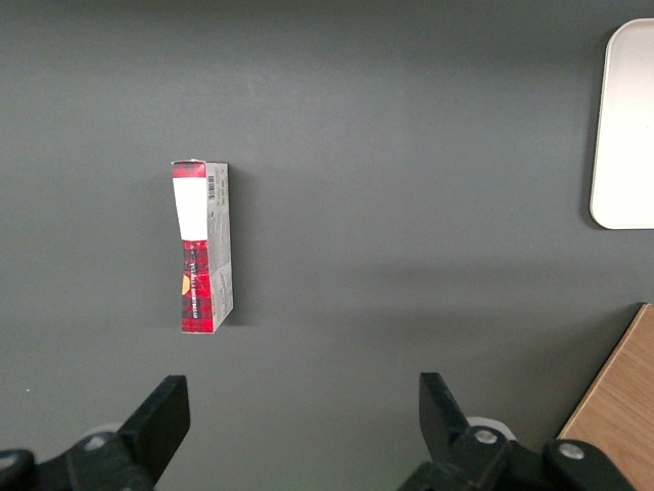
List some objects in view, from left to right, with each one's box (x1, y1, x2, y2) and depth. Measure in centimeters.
red and white box: [173, 160, 233, 333], 44.2 cm
brown wooden board: [559, 304, 654, 491], 52.7 cm
white tray: [591, 18, 654, 229], 53.1 cm

